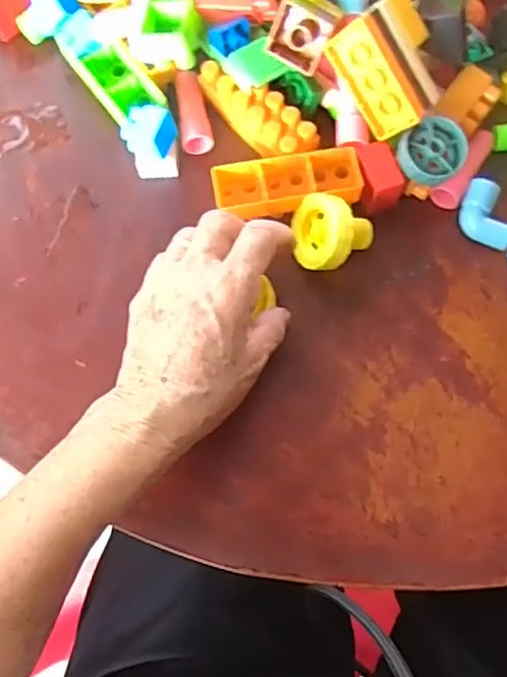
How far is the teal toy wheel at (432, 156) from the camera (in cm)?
37.4
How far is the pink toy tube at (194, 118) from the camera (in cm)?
40.8
